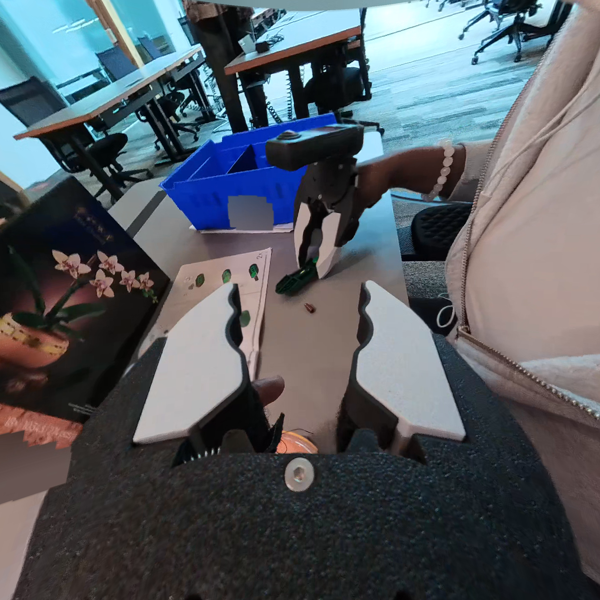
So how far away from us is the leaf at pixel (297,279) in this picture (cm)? 34.4
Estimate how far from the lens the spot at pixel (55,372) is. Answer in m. 0.263
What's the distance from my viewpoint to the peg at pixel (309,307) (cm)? 31.9
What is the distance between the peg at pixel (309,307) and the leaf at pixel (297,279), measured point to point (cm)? 4.8
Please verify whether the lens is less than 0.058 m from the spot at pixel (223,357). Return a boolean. False
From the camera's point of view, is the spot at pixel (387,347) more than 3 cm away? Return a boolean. True
